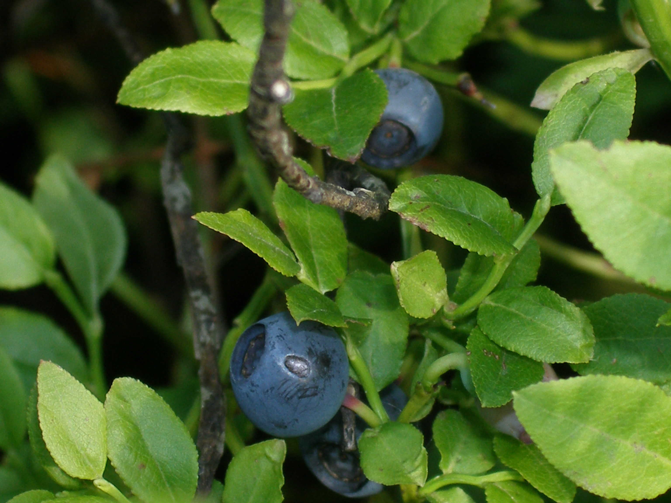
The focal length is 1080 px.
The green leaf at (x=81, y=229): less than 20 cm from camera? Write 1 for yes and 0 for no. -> 1
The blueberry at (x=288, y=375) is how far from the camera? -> 6.3 cm
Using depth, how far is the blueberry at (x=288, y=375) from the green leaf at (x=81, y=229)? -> 3.1 cm
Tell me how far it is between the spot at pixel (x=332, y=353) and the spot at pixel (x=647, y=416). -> 1.8 cm
